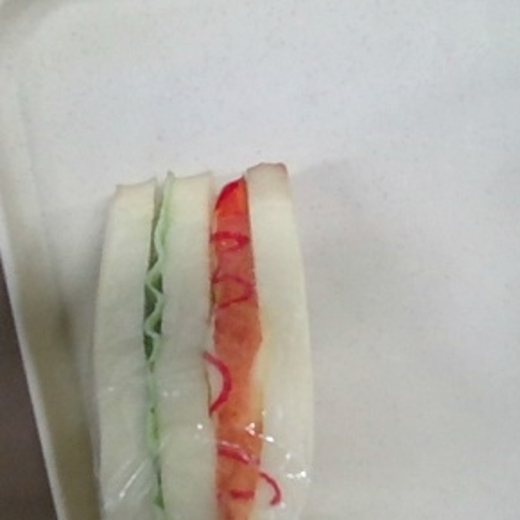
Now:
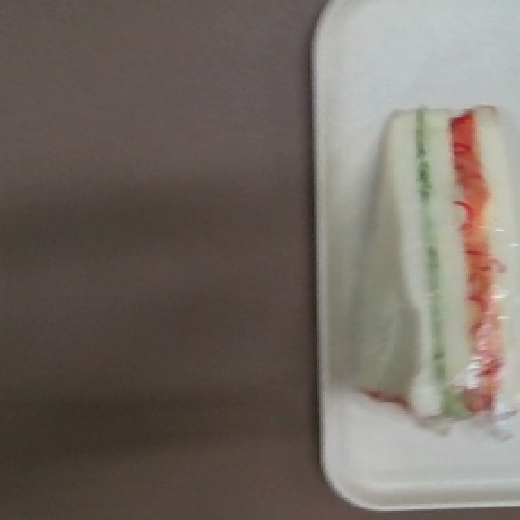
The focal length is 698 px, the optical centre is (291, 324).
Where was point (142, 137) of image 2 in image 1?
out of view
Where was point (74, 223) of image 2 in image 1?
out of view
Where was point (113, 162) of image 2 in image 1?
out of view
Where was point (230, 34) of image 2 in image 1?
out of view
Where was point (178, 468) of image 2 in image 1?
out of view
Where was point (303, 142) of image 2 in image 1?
out of view
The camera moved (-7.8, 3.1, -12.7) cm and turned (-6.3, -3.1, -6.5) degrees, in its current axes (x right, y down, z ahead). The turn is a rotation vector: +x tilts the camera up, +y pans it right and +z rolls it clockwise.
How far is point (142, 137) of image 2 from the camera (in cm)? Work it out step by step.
Same point in image 1: out of view, so can't triangulate
Estimated depth ≈ 32.9 cm
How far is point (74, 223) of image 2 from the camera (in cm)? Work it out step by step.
Same point in image 1: out of view, so can't triangulate
Estimated depth ≈ 34.2 cm
